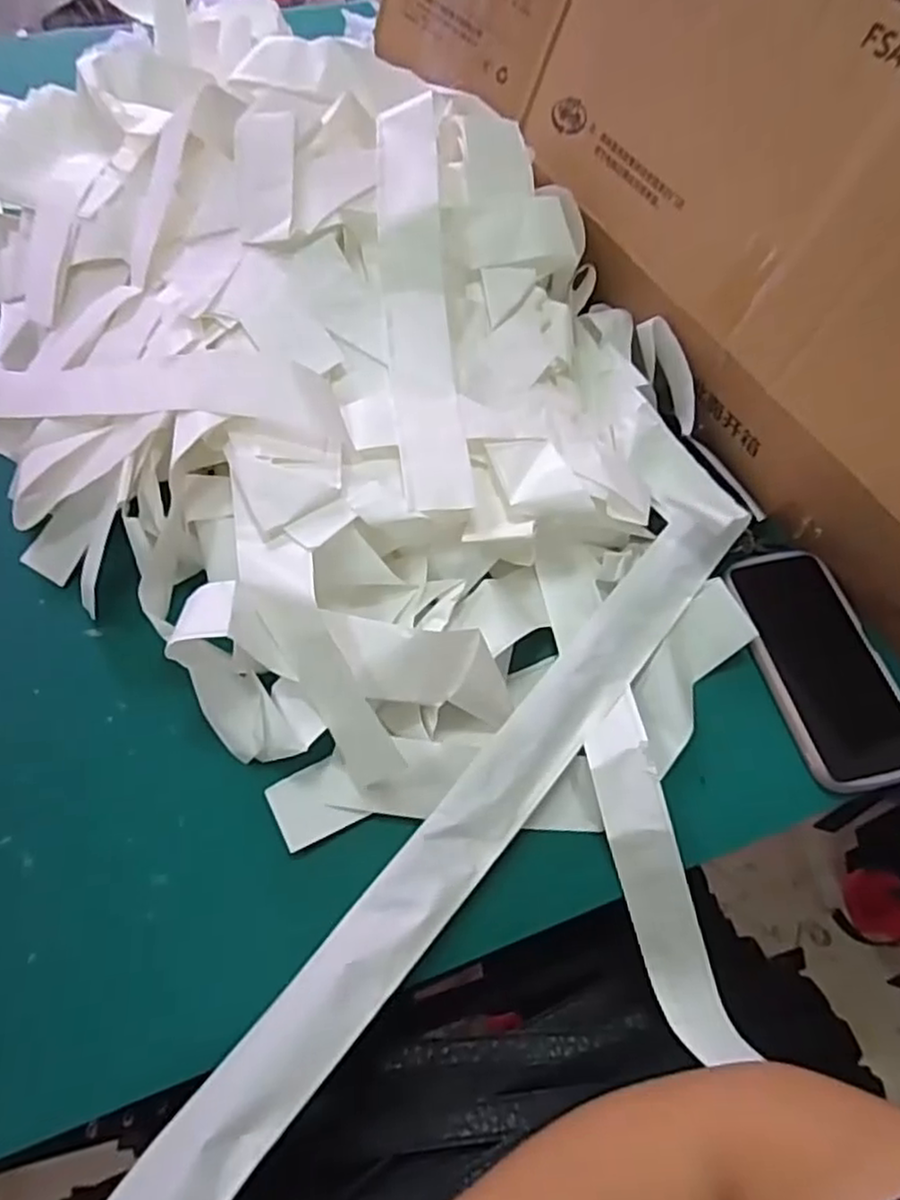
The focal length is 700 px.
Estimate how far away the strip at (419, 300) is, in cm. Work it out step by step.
Edges: (400, 105), (440, 511)
True size ≈ 28.5 cm
Size in the image = √((440 - 400)² + (511 - 105)²) = 408 px
Depth = focal length × true size / size in the image = 700 × 28.5 / 408 = 48.9 cm
